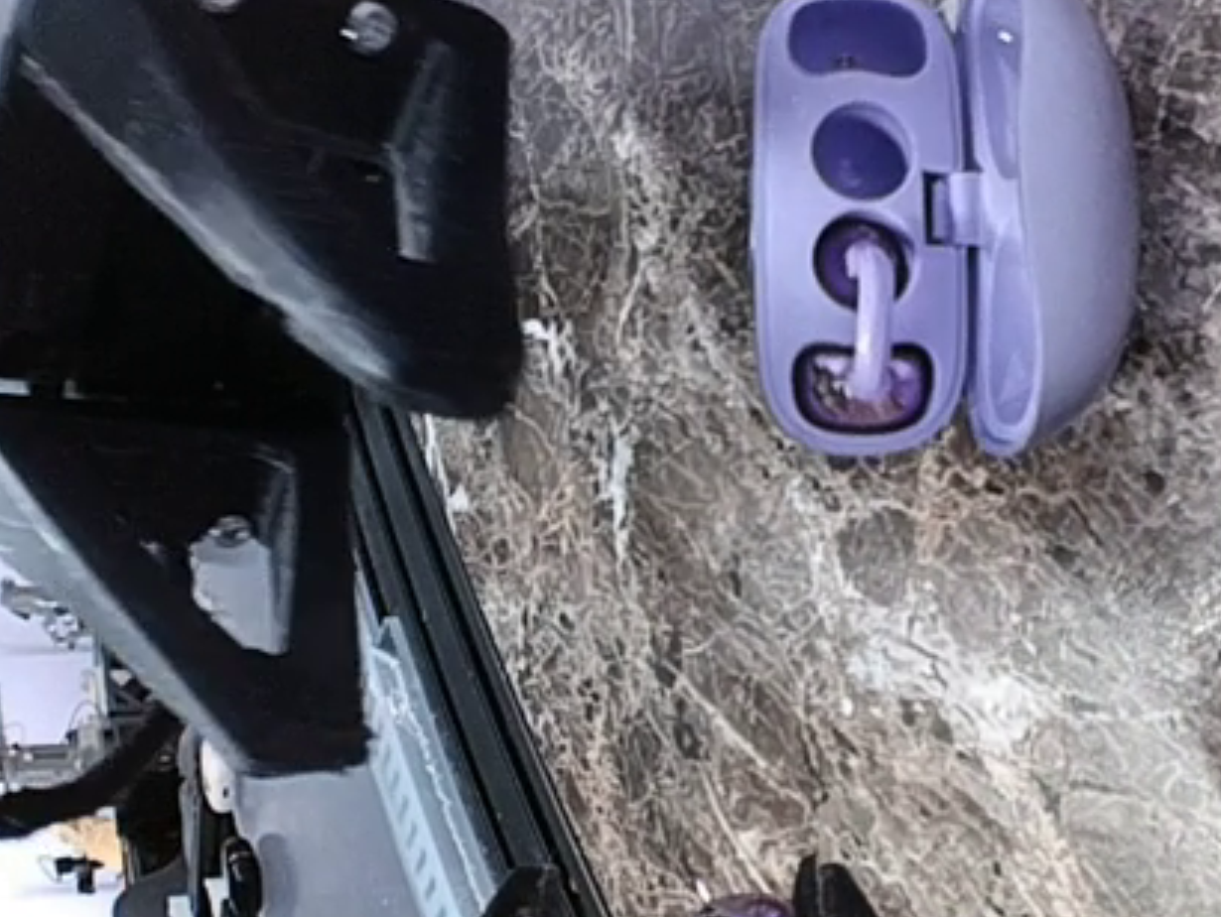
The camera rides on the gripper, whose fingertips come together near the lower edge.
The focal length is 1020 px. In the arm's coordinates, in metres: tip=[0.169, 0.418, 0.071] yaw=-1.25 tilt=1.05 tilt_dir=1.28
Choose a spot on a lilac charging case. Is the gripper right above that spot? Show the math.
Lilac charging case: pixel (942, 180)
Where the gripper would land: (1041, 784)
Offset right in the picture ≈ -0.003 m
Offset up in the picture ≈ 0.081 m
Picture right, in the arm's axes = (cos(yaw), sin(yaw)) = (cos(-1.25), sin(-1.25)) = (0.315, -0.949)
Picture up, in the arm's axes = (-sin(yaw), cos(yaw)) = (0.949, 0.315)
Move = offset right * picture right + offset up * picture up = -0.003 * (0.315, -0.949) + 0.081 * (0.949, 0.315) = (0.076, 0.028) m
Goal = tip + move = (0.169, 0.418) + (0.076, 0.028) = (0.245, 0.446) m
Distance to move = sqrt(0.076^2 + 0.028^2) = 0.081 m
Lined up (within 0.02 m)? 0.081 >= 0.02, so no
